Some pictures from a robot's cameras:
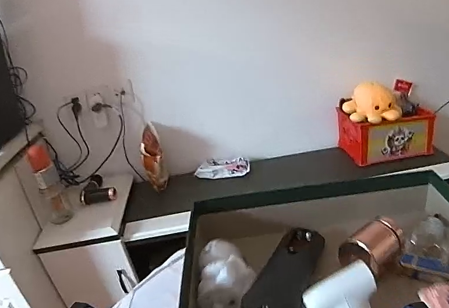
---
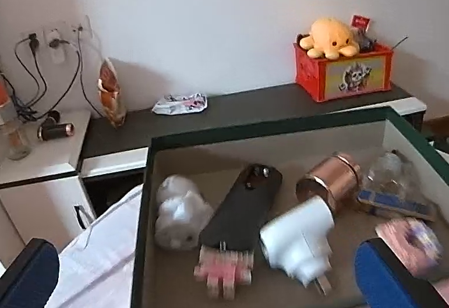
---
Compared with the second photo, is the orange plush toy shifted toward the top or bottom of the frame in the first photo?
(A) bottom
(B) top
(A)
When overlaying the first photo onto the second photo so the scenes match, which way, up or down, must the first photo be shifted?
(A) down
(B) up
(B)
